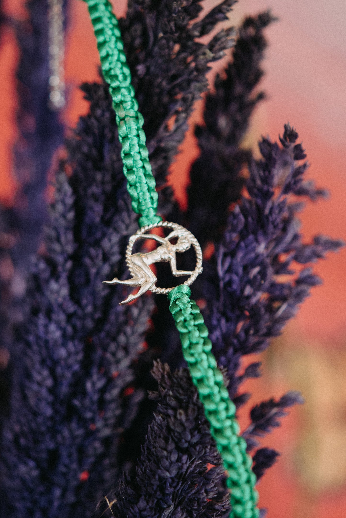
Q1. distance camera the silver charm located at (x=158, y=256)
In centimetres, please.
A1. Its depth is about 9.6 cm.

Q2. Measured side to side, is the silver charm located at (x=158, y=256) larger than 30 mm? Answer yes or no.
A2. No.

